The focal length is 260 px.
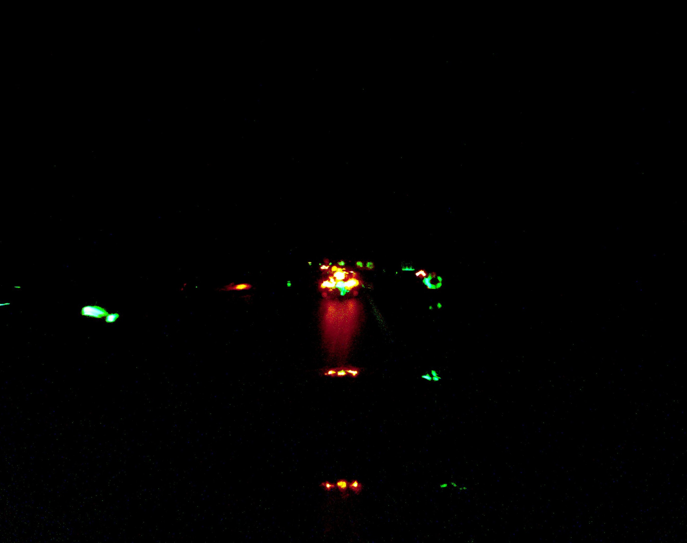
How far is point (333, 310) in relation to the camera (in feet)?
34.2

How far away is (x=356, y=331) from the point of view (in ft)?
22.4

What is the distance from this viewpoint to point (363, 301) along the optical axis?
43.0ft

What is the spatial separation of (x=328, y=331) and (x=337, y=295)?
7.63 metres

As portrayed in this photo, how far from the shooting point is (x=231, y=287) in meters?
8.87

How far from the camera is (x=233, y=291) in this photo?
923cm

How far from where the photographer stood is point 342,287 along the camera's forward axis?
47.6 feet

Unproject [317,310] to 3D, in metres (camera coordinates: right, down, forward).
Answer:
(-1.26, 1.61, 10.41)

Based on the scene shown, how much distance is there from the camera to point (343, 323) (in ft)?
24.7

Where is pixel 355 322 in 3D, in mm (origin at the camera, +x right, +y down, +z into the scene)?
(221, 1536, 7682)

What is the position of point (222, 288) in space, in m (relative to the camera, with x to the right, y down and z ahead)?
(-4.11, 0.61, 8.39)

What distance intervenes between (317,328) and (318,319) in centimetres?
136

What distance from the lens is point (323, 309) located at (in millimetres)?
10699

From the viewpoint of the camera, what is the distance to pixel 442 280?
18.2m

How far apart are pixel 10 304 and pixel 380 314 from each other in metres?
7.82
